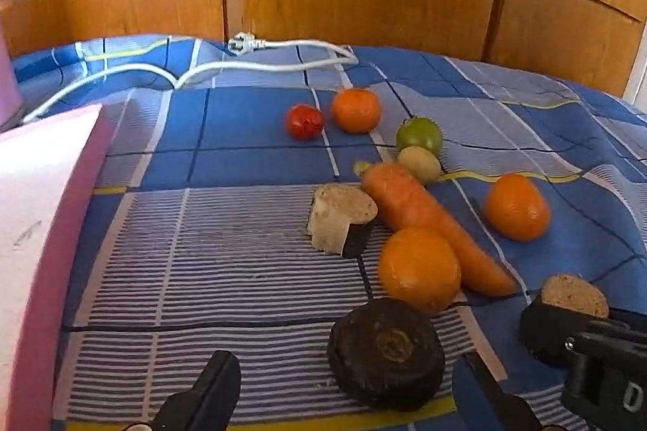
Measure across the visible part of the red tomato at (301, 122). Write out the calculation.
Actual size ≈ 2.9 cm
Edges: (284, 122), (324, 122)
Apparent size = 324 - 284 = 40 px
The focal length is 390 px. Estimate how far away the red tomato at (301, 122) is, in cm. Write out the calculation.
Distance = focal length · actual size / apparent size = 390 · 2.9 / 40 = 28.3 cm
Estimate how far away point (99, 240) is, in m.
0.179
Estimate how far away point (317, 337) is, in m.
0.152
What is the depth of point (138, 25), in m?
0.387
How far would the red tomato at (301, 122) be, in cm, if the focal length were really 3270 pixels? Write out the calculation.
Distance = focal length · actual size / apparent size = 3270 · 2.9 / 40 = 237.1 cm
